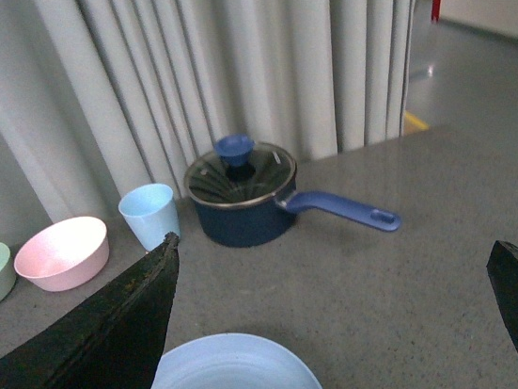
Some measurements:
Question: Looking through the wrist camera, on which side of the gripper would you not find the long handle: left or right?
Answer: left

Question: If you push the long handle sideways from its right side, as seen from the camera, does it move away from the gripper or toward the gripper?
Answer: toward the gripper

